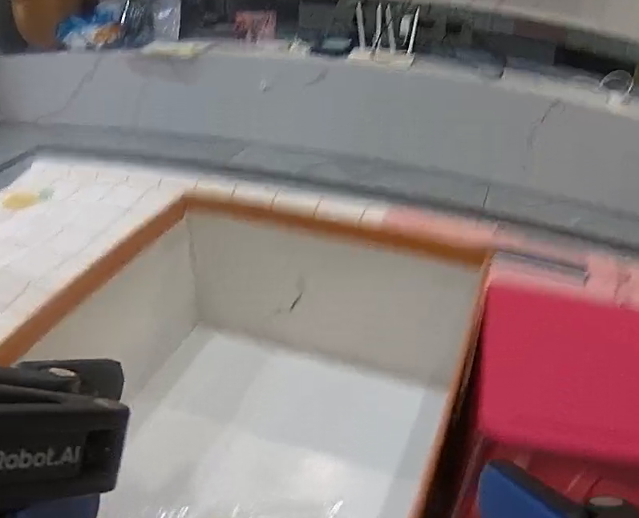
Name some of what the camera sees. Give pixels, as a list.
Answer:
- red-lidded clear container [582,389]

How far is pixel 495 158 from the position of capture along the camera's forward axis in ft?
5.494

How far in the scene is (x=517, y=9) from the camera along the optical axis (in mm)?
1667

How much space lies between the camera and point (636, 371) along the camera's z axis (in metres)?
0.251

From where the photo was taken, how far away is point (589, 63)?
5.516 ft

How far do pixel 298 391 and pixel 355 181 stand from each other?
134.5 centimetres

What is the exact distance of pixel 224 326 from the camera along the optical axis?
443 millimetres

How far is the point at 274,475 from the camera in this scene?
334 mm

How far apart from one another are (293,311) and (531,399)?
208 mm

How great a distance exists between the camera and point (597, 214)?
158.0cm

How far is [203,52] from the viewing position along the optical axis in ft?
6.111

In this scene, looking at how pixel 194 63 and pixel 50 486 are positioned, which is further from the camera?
pixel 194 63

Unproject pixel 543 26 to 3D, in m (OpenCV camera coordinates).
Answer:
(0.692, -0.731, 1.676)

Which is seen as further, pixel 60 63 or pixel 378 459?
pixel 60 63

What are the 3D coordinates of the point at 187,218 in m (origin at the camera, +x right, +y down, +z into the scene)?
(-0.090, -0.029, 0.406)

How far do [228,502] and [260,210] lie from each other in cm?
18.3

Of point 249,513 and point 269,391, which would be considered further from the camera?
point 269,391

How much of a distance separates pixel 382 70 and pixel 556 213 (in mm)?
632
